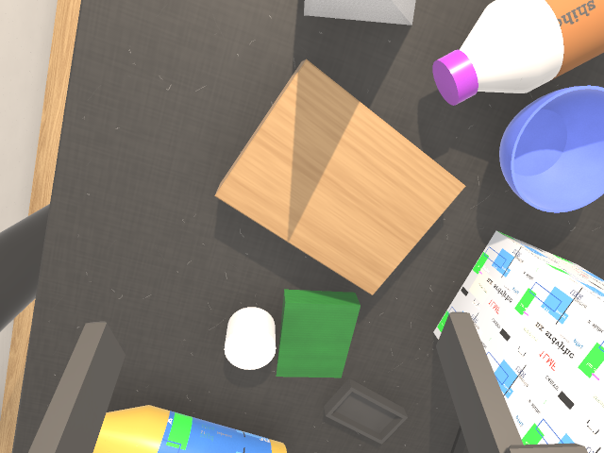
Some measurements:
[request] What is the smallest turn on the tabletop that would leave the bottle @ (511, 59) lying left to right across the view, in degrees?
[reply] 28
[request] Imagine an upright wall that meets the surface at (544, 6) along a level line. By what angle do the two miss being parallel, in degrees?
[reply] 55
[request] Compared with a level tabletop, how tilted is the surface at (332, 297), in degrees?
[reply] 90
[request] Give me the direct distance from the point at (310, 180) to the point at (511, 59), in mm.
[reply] 135
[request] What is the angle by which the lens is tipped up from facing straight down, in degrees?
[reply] 21
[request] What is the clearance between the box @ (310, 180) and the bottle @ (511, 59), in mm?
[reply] 34
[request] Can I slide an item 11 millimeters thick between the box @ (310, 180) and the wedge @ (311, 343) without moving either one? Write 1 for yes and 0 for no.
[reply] 1
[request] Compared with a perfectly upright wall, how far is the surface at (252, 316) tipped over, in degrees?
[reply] 0
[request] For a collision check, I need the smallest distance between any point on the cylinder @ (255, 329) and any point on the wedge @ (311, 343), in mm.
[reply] 5
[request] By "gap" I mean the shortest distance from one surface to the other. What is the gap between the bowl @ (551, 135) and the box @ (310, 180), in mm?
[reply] 27
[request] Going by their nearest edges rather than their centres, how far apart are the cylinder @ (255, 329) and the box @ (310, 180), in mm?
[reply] 71
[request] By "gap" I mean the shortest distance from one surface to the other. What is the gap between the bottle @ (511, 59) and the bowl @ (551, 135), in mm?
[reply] 8
